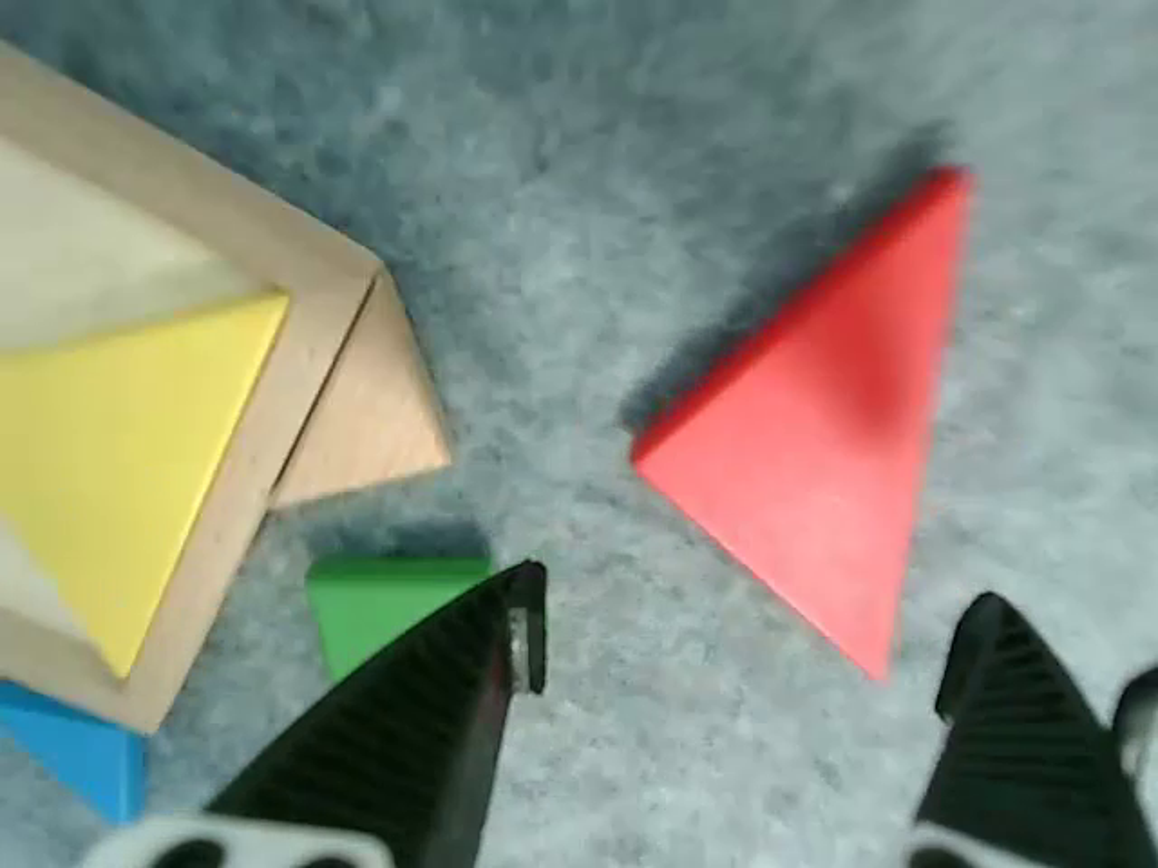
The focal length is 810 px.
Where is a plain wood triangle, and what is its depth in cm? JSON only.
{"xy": [371, 405], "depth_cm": 13.6}
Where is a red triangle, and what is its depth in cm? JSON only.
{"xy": [824, 434], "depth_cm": 13.5}
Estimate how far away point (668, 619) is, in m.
0.17
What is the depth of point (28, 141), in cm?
11.8
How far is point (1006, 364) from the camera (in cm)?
13.7
